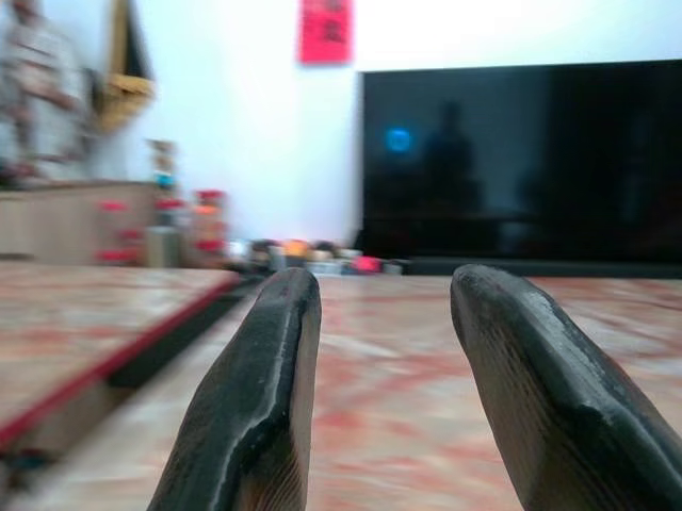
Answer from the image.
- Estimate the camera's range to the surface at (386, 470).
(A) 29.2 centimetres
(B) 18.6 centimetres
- A
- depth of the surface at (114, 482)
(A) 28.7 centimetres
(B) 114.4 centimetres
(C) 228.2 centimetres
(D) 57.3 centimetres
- A
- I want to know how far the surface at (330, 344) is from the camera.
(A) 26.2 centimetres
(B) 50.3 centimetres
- B
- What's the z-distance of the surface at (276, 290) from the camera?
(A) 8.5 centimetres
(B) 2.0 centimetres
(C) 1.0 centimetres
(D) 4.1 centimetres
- A
